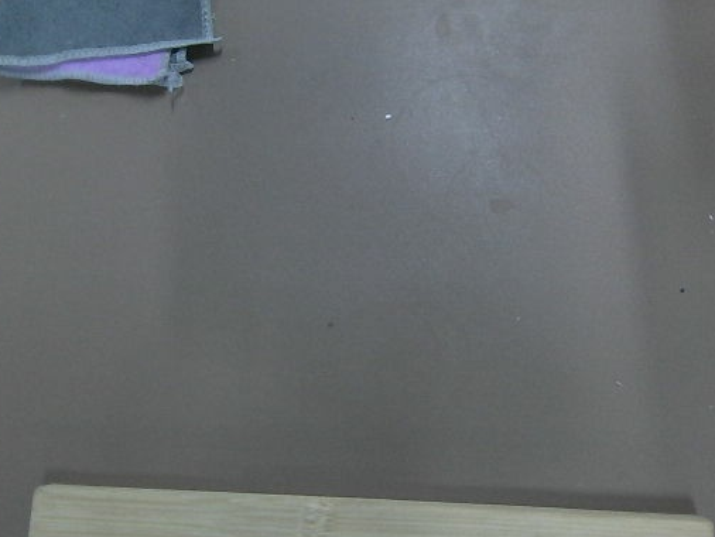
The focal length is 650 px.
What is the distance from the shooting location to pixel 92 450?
34.8 cm

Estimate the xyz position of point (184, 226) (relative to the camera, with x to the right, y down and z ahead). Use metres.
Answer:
(-0.099, -0.024, 0.373)

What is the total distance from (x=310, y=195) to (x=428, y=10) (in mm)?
134

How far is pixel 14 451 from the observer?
1.150 feet

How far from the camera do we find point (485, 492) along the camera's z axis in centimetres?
32.7

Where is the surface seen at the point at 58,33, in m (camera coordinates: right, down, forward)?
(-0.181, -0.143, 0.401)

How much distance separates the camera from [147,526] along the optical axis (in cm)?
32.1

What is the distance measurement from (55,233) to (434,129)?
0.23m

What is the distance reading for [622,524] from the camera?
0.30m

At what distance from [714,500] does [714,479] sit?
0.01 meters

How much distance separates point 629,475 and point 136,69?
35.6 cm

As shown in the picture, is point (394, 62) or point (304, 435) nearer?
point (304, 435)

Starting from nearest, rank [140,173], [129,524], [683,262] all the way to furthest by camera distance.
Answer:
[129,524]
[683,262]
[140,173]

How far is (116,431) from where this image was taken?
34.9cm

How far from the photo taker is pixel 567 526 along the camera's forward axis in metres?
0.31

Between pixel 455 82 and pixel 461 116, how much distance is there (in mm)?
22

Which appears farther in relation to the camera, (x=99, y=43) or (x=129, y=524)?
(x=99, y=43)

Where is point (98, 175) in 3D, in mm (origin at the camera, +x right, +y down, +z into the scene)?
(-151, -54, 384)

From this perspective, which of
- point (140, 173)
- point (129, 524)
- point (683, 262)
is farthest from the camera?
point (140, 173)

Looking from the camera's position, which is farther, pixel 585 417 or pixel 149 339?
pixel 149 339

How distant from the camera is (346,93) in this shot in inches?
15.14

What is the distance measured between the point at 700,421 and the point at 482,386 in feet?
0.36

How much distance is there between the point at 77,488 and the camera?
0.33 meters
